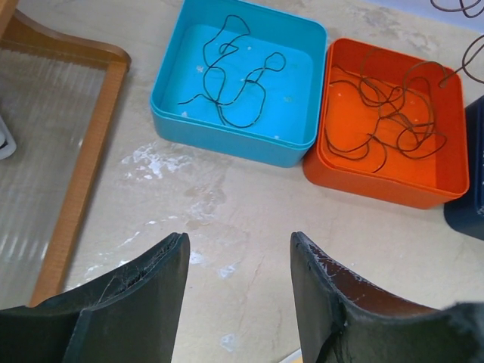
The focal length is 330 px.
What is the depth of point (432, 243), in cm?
40.3
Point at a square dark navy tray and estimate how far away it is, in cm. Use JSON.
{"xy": [482, 227], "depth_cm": 38.1}
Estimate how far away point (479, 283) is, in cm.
39.7
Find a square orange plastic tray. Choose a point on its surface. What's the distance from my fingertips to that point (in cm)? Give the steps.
Where the fingertips would meet: at (238, 239), depth ≈ 14.8 cm
Square orange plastic tray: at (384, 193), depth ≈ 39.0 cm
Ahead = object depth − fingertip depth = 39.0 − 14.8 = 24.2 cm
Right of the fingertips ≈ 16.2 cm
Down from the fingertips ≈ -1.5 cm
Total distance = √(ahead² + right² + down²) = √(24.2² + 16.2² + (-1.5)²) = 29.2 cm
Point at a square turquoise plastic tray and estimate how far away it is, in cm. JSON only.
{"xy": [233, 144], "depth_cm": 36.8}
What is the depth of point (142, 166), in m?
0.371
